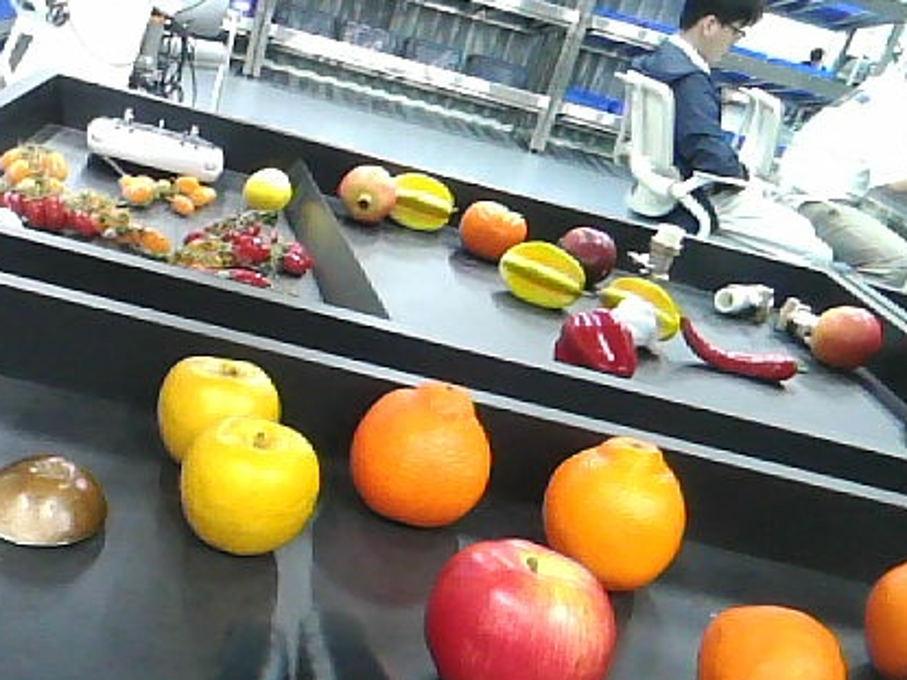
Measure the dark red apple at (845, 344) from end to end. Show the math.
Real size ~ 7.5 cm
Opposite edges: (845, 307), (845, 368)
Size in the image = 368 - 307 = 61 px
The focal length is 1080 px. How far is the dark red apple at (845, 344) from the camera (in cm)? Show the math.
Distance from the camera = focal length * real size / size in the image = 1080 * 7.5 / 61 = 132.8 cm
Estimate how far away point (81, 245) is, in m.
0.871
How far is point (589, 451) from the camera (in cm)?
72.8
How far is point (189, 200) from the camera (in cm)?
126.2
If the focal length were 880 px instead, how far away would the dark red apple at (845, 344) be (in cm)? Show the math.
Distance from the camera = focal length * real size / size in the image = 880 * 7.5 / 61 = 108.2 cm
